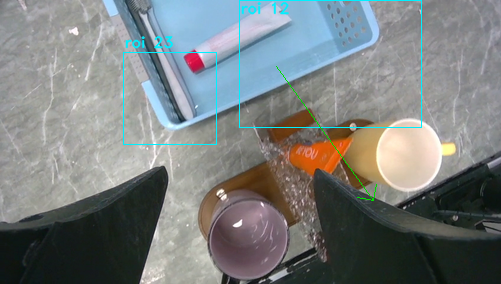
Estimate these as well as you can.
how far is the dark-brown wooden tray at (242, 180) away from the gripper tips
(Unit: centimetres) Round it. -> 21 cm
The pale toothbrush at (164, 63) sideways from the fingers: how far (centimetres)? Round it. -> Left: 12 cm
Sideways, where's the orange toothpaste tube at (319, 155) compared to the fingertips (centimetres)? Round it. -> Right: 7 cm
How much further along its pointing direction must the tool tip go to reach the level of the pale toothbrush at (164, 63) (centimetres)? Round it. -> 23 cm
